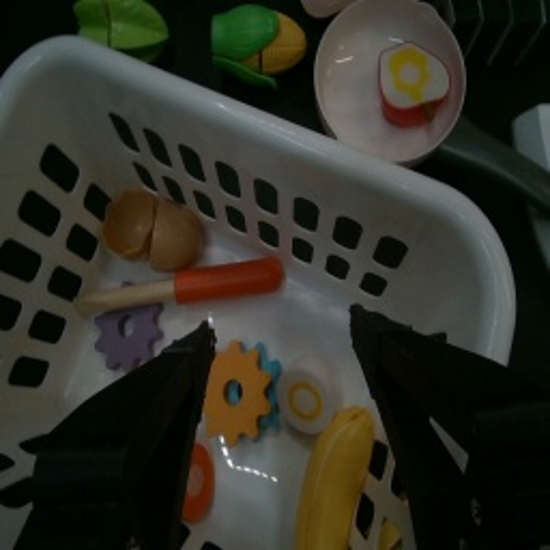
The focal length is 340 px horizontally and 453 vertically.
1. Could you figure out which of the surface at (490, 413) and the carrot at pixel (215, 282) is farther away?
carrot at pixel (215, 282)
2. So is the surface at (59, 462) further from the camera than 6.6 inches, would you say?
no
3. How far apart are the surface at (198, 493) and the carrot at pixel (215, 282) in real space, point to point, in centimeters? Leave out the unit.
10.2
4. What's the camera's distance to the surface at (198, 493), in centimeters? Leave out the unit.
21.2
